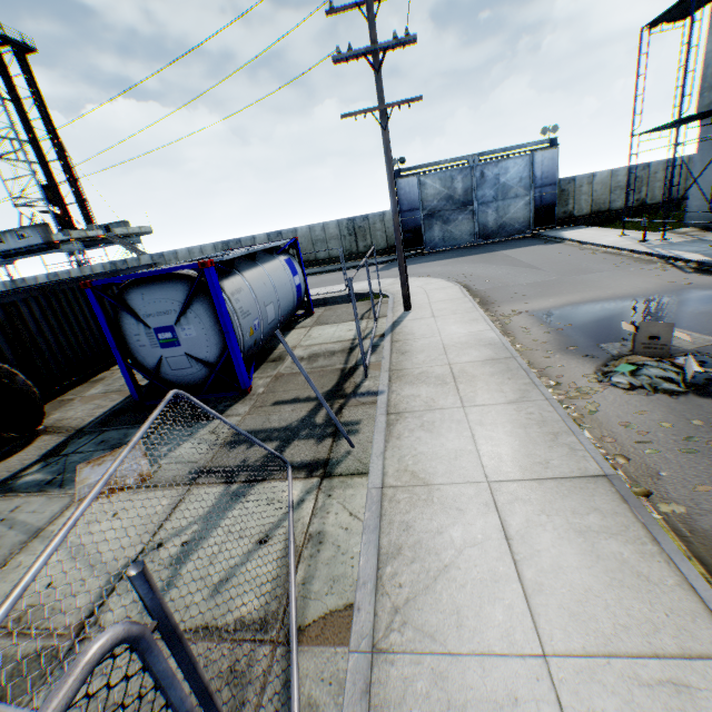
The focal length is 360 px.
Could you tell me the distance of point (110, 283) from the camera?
808 cm

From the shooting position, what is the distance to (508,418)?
5.58 metres

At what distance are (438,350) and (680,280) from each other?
28.5 ft

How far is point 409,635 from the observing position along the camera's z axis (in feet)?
9.81

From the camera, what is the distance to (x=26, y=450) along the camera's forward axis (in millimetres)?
7461

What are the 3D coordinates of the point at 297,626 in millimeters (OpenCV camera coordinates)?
(-527, 2445, 3213)

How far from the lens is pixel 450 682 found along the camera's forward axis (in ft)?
8.71

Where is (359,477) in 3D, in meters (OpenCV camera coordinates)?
(0.05, 1.68, 4.91)

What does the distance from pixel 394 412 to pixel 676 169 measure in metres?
32.2

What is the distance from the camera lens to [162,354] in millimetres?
8031

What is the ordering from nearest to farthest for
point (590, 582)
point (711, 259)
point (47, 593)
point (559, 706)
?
point (559, 706)
point (590, 582)
point (47, 593)
point (711, 259)

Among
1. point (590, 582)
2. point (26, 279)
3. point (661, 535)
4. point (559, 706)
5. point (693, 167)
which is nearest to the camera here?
point (559, 706)

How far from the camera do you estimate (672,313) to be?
8.83 metres

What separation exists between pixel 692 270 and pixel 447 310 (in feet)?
26.9

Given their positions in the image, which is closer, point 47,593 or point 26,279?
point 47,593

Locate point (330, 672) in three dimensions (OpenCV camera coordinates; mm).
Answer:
(-200, 2528, 2844)

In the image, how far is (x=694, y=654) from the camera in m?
2.56

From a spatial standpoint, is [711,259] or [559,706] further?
[711,259]

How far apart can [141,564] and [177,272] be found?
737cm

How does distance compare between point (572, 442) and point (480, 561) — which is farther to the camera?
point (572, 442)

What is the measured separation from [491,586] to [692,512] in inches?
97.2

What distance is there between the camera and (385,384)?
24.4ft

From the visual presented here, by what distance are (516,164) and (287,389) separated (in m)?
26.7
